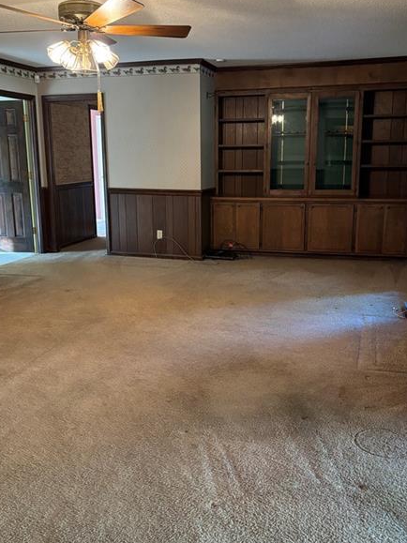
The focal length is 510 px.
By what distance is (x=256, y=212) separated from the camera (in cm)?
649

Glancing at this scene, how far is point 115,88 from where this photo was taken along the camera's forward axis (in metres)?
6.27

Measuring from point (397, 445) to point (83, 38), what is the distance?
3106 mm

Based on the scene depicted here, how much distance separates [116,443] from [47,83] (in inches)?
218

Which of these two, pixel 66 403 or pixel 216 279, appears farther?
pixel 216 279

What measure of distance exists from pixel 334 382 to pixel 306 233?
3.63 m

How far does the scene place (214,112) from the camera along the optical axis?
6522 millimetres

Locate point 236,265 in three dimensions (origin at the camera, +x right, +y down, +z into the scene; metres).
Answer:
(0.39, -0.07, 5.98)

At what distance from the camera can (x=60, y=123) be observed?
701cm

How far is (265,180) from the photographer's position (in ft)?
21.1

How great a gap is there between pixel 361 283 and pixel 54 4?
3.66m

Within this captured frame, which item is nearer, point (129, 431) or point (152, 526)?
point (152, 526)

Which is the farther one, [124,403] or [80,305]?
[80,305]

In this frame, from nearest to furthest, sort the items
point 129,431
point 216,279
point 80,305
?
point 129,431 < point 80,305 < point 216,279

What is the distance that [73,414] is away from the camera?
2.60 meters

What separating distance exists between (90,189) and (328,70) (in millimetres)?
3883

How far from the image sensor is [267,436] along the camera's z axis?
2392mm

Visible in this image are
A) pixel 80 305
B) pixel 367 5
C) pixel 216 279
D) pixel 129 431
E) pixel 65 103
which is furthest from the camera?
pixel 65 103

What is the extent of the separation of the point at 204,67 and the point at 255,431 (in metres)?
4.80

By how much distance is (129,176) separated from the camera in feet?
21.2

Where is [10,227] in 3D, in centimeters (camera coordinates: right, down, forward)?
(-265, -60, 698)

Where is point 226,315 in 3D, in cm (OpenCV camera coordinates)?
(19, 36, 416)

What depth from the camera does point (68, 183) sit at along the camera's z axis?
7.29 meters
